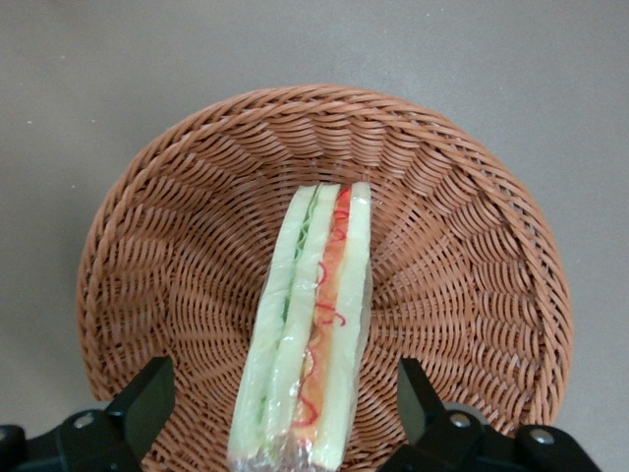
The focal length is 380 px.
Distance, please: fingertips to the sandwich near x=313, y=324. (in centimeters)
2.1 cm
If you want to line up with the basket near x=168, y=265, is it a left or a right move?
left
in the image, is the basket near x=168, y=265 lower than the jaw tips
no
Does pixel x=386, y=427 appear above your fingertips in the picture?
no
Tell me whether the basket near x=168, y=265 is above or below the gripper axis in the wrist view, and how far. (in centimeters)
1.7 cm up
